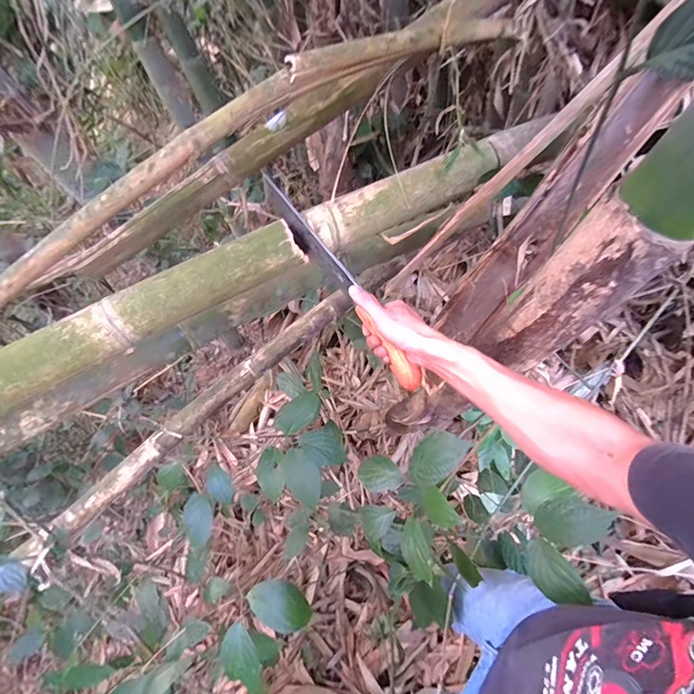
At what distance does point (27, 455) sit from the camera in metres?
1.392

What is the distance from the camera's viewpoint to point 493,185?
58.3cm

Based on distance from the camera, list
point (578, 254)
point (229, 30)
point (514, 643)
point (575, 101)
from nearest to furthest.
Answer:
point (578, 254)
point (514, 643)
point (575, 101)
point (229, 30)

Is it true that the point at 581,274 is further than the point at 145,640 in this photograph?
No

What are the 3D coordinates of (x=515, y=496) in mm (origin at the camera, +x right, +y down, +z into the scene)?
(410, 364, 921)

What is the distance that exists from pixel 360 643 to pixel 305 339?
0.957 meters

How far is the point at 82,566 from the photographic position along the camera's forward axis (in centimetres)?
84.2

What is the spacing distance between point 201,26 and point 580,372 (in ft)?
5.146

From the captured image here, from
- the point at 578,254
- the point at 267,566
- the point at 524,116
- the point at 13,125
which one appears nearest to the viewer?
the point at 578,254

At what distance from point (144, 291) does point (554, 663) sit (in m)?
0.630

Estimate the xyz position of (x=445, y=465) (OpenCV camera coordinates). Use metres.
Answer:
(0.140, 0.168, 0.538)

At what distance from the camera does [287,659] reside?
1.121m

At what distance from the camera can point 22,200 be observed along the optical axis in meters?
1.418

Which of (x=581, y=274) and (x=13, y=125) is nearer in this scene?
(x=581, y=274)

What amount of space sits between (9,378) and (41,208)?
1.353 m

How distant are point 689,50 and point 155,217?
30.69 inches

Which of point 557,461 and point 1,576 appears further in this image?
point 1,576

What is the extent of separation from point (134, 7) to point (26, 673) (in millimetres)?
2863

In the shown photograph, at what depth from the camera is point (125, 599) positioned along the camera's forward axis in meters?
0.910

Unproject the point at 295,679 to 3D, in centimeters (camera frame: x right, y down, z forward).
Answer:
(-14.8, 95.9, 108.9)

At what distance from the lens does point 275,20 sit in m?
1.086

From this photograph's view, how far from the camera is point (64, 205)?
1528 mm

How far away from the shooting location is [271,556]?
4.491ft
